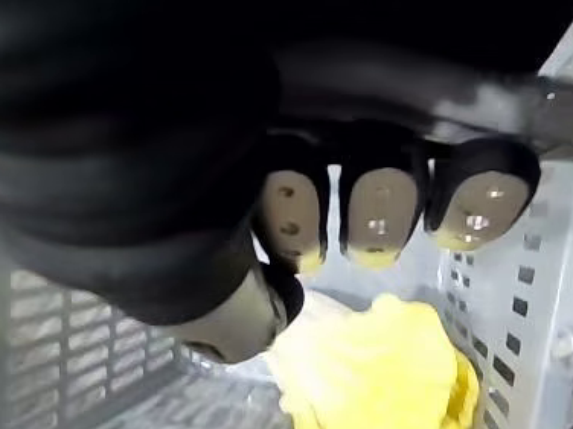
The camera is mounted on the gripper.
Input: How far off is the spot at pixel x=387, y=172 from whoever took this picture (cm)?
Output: ~8.2 centimetres.
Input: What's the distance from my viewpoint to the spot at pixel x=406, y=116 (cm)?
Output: ~7.7 centimetres.
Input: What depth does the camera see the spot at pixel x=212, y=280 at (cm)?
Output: ~7.4 centimetres.
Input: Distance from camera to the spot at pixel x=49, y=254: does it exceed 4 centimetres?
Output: Yes.
